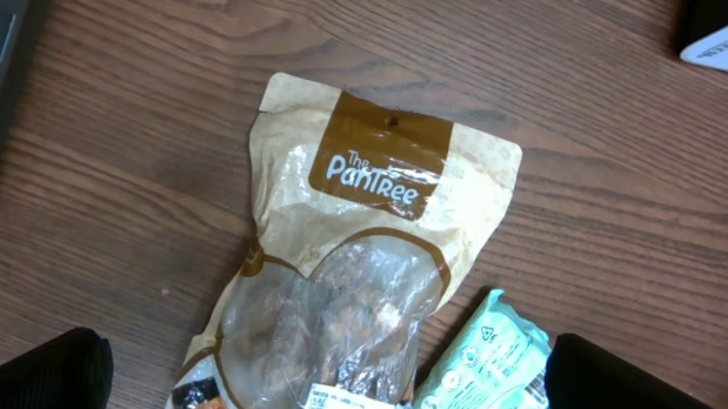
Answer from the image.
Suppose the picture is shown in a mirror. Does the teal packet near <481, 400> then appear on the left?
Yes.

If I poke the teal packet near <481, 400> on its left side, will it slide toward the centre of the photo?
No.

